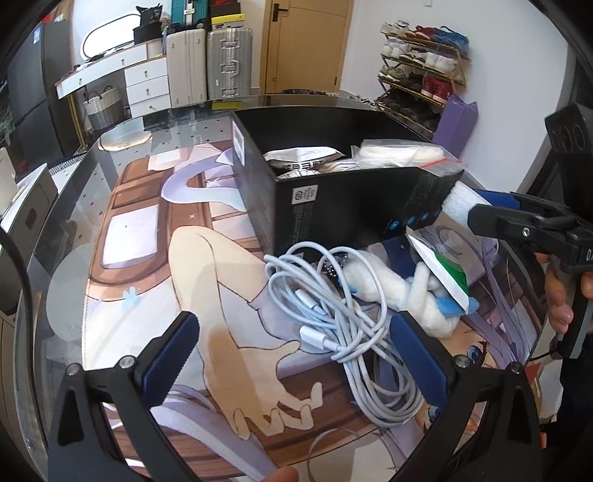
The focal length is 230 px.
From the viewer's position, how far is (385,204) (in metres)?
0.143

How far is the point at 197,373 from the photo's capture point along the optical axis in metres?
0.105

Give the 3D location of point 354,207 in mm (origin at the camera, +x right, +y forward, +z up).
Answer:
(36, 133, 24)

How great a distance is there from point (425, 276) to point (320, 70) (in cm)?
268.9

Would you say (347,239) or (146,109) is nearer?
(347,239)

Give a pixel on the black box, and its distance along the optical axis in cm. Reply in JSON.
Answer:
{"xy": [334, 208], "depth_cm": 12.5}

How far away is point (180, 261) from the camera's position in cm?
15.1

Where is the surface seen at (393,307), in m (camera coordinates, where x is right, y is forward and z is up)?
(0.062, 0.131, -0.039)

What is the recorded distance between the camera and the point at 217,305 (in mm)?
135

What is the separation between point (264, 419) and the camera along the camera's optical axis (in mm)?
94

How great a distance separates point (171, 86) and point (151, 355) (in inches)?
75.25

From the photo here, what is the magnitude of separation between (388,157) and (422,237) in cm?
8.6

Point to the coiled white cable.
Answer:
(334, 315)

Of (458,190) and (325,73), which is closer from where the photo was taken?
(458,190)

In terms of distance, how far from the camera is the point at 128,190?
0.653ft

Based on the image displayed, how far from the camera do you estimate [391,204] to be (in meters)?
0.146

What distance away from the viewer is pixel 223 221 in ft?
0.594

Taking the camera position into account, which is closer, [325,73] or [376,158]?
[376,158]

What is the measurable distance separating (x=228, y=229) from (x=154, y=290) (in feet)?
0.246
